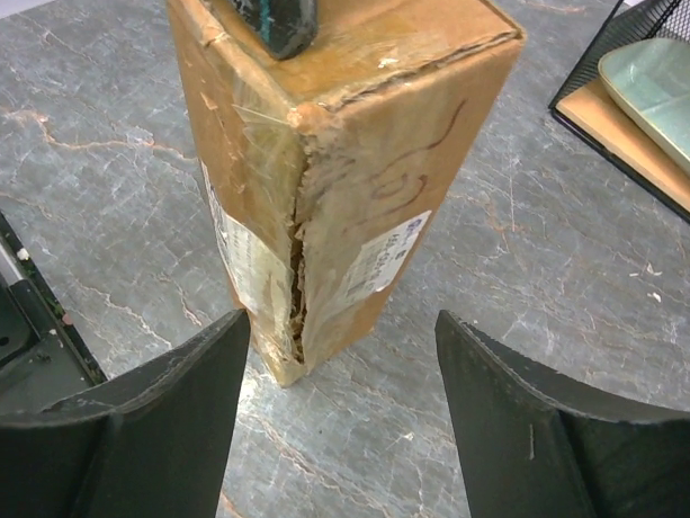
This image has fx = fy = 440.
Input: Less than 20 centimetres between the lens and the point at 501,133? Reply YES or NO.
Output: NO
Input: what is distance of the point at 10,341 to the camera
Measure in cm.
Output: 27.7 centimetres
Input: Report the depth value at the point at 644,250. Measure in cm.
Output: 36.7 centimetres
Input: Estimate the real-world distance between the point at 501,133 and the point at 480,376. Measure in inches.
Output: 14.5 inches
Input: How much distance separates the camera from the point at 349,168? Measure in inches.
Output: 4.4 inches
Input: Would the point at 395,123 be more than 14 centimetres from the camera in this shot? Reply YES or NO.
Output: NO
